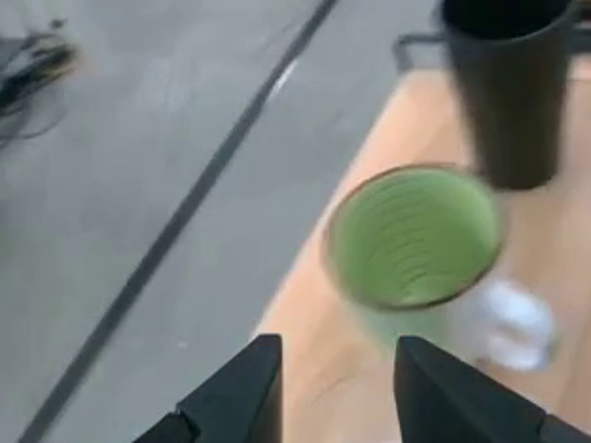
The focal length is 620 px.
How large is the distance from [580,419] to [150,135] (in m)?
2.250

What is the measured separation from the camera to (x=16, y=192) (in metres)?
2.539

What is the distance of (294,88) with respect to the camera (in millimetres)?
2371

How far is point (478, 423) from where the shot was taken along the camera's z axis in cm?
7.1

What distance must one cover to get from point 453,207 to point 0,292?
2.170 metres

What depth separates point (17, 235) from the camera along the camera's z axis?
234.6 centimetres

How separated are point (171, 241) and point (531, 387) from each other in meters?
1.795

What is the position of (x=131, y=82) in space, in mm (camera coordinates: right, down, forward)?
(-751, -633, 2825)

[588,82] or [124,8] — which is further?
[124,8]

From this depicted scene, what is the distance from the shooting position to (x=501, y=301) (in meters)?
0.314

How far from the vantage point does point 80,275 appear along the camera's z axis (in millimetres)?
2083

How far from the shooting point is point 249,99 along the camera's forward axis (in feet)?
7.960

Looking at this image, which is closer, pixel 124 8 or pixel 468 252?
pixel 468 252

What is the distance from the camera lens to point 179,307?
1844 millimetres

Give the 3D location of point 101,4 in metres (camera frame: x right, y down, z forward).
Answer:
(-1.087, -1.208, 3.462)

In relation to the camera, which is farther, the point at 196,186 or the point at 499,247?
the point at 196,186

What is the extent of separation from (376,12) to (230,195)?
1021 millimetres

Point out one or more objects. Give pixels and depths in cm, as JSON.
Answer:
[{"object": "black cup", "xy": [512, 69], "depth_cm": 35.0}]
